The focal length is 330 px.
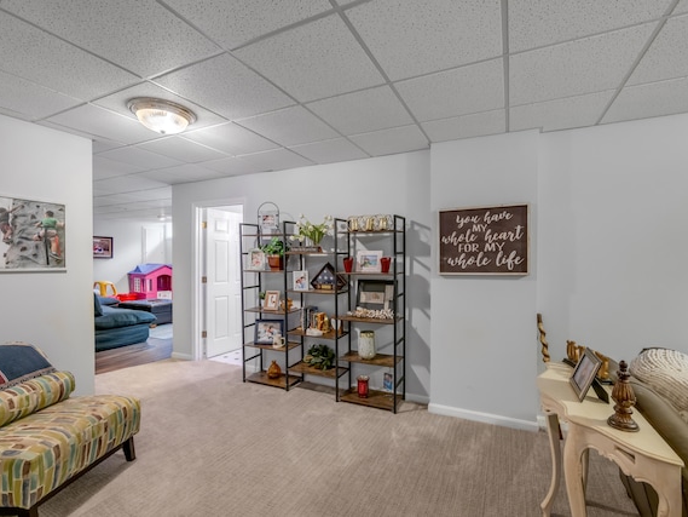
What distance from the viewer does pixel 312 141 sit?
9.73ft

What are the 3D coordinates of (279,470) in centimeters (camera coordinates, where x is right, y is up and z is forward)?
(-41, -139, 221)

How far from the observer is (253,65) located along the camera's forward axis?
71.2 inches

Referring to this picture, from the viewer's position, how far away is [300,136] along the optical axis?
2.85 metres

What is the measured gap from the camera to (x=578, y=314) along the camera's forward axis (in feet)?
8.48

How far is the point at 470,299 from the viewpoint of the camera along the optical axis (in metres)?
2.79

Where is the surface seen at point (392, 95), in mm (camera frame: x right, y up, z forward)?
(315, 1042, 2105)

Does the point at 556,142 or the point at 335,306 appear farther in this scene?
the point at 335,306

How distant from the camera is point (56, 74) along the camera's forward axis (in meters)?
1.94

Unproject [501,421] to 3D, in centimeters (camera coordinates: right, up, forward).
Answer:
(131, -135, 269)

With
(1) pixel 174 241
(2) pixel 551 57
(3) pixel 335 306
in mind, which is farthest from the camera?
(1) pixel 174 241

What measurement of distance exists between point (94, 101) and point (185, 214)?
251cm

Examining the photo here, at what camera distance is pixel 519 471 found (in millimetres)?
2094

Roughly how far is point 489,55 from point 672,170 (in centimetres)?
184

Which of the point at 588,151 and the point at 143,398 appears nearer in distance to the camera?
the point at 588,151

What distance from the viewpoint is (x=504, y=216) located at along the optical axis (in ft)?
8.66

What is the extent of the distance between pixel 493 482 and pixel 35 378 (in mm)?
2999

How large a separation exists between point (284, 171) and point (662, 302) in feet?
12.2

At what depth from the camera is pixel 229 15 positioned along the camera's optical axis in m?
1.43

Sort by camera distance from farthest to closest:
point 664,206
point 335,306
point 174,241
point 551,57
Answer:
point 174,241, point 335,306, point 664,206, point 551,57

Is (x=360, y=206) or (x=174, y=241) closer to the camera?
(x=360, y=206)

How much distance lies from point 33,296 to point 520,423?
13.1ft

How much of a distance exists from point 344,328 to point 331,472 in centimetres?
152
